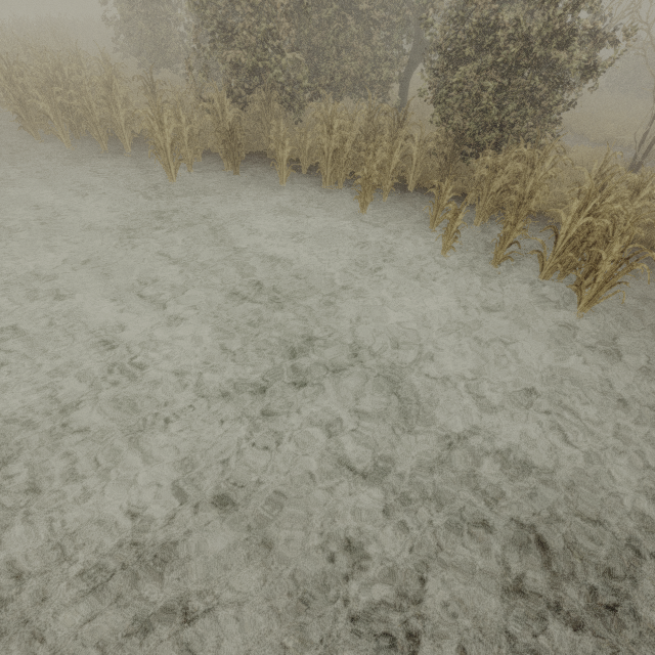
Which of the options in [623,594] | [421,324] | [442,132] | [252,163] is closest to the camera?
[623,594]

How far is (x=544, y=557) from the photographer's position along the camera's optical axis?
3164 millimetres

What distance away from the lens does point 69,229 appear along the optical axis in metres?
6.84

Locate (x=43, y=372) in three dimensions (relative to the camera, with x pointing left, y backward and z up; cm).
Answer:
(376, -434, -59)

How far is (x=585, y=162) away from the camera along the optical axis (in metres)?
10.7

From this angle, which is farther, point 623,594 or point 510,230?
point 510,230

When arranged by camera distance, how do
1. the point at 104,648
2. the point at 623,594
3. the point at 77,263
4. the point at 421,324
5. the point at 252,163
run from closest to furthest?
the point at 104,648
the point at 623,594
the point at 421,324
the point at 77,263
the point at 252,163

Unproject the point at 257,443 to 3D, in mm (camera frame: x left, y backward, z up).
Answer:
(819, -3824, -1356)

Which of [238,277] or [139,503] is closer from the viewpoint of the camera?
[139,503]

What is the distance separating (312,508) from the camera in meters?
3.36

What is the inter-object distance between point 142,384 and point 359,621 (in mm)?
3560

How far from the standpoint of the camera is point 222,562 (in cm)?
299

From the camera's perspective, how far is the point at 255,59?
8.73m

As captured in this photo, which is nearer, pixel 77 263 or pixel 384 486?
pixel 384 486

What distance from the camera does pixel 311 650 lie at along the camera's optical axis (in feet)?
8.57

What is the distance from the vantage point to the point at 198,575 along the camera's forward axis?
115 inches

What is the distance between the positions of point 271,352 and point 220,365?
74cm

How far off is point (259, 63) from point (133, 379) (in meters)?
9.49

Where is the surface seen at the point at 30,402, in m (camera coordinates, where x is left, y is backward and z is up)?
(3.64, -4.01, -0.92)

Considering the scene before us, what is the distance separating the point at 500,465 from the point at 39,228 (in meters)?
9.27

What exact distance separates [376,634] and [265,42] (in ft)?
37.9

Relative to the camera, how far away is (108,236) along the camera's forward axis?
675 cm

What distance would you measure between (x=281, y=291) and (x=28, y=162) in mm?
9085
